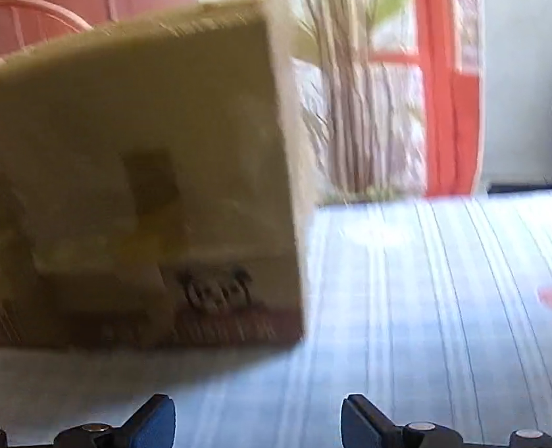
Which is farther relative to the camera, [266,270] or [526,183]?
[526,183]

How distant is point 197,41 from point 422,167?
537 mm

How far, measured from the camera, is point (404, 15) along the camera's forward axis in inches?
24.08

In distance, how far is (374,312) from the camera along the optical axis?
351mm

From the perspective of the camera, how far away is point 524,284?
0.352 m

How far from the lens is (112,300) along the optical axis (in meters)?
0.316

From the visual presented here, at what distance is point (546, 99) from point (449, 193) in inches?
41.50

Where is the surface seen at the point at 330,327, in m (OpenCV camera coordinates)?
(0.039, 0.073, 0.344)

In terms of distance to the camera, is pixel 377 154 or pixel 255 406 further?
pixel 377 154

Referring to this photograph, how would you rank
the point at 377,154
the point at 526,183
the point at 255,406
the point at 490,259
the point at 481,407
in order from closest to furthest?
1. the point at 481,407
2. the point at 255,406
3. the point at 490,259
4. the point at 377,154
5. the point at 526,183

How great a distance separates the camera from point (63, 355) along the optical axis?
0.349 meters

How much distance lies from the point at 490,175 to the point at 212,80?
5.270 feet

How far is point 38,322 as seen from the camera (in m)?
0.339

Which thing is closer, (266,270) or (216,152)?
(216,152)

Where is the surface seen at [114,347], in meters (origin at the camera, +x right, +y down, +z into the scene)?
(-0.119, 0.089, 0.342)

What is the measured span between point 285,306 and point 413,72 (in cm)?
46.5

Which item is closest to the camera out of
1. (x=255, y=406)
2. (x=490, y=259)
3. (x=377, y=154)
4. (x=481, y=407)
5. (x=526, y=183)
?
(x=481, y=407)

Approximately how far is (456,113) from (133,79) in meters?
0.566

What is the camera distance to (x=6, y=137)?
265 millimetres

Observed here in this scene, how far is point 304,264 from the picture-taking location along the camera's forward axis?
1.014 feet

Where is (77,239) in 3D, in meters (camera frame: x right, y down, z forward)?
(-0.125, 0.008, 0.295)

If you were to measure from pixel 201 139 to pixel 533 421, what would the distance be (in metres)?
0.248

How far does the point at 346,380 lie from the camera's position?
11.70 inches
